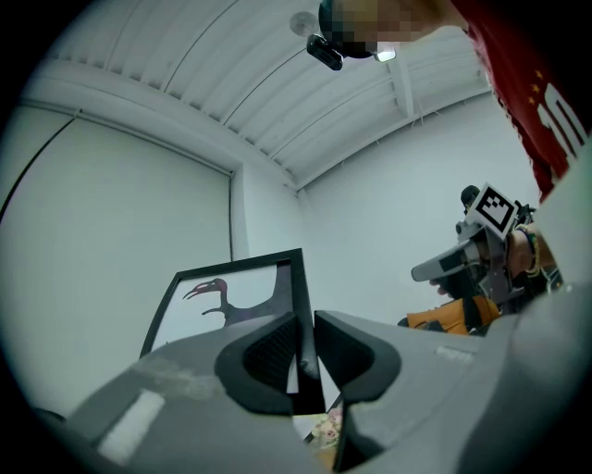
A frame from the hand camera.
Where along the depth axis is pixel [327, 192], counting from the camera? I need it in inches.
70 in
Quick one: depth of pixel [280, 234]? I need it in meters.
1.24 m
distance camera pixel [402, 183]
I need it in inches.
49 in
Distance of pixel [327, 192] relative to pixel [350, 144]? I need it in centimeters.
67 cm
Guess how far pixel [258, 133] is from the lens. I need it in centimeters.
133 cm
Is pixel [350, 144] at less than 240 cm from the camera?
Yes
